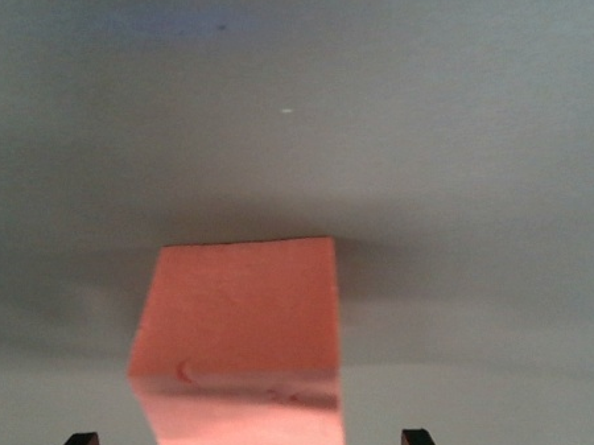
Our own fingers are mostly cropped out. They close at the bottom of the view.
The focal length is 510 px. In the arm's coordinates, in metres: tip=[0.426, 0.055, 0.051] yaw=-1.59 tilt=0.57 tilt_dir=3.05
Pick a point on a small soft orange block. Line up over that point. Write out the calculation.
Small soft orange block: pixel (234, 370)
Going straight down, the gripper lands at: (252, 436)
Gap right in the image ≈ -0.005 m
Gap up in the image ≈ 0.032 m
Image right, in the arm's axes = (cos(yaw), sin(yaw)) = (cos(-1.59), sin(-1.59)) = (-0.019, -1.000)
Image up, in the arm's axes = (-sin(yaw), cos(yaw)) = (1.000, -0.019)
Move = gap right × image right + gap up × image up = -0.005 × (-0.019, -1.000) + 0.032 × (1.000, -0.019) = (0.032, 0.004) m
Target = tip + move = (0.426, 0.055) + (0.032, 0.004) = (0.458, 0.059) m
Distance to move = √(0.032² + 0.004²) = 0.032 m
Lined up before the move (within 0.02 m)? 0.032 ≥ 0.02, so no
